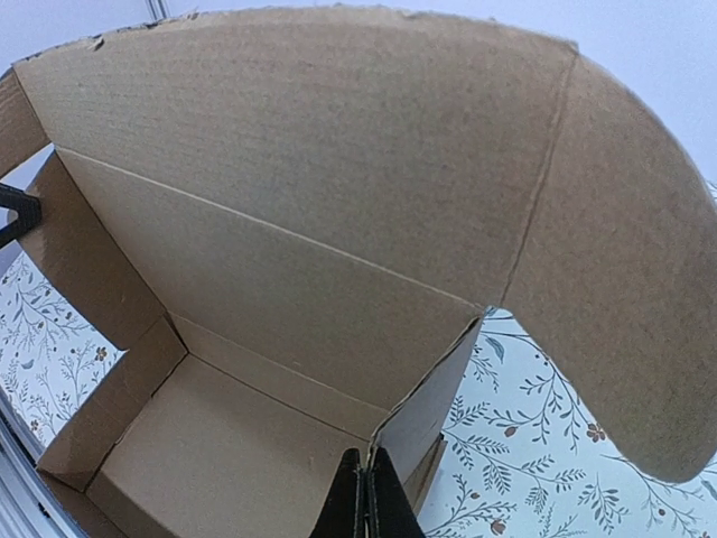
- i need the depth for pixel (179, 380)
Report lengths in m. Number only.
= 0.31
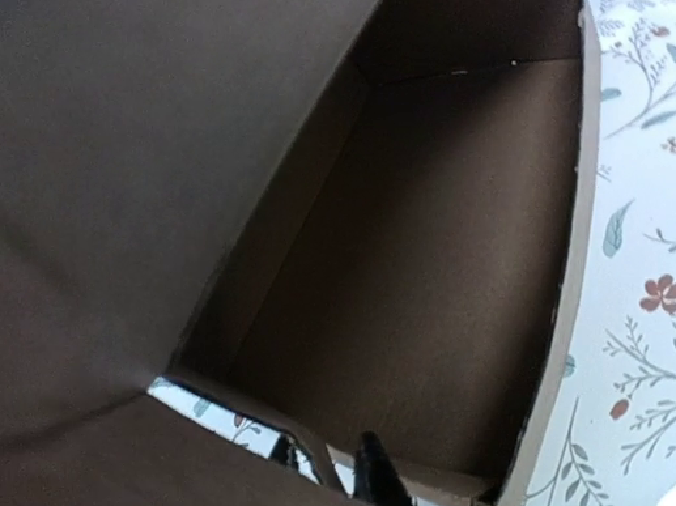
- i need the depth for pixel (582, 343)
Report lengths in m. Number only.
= 0.16
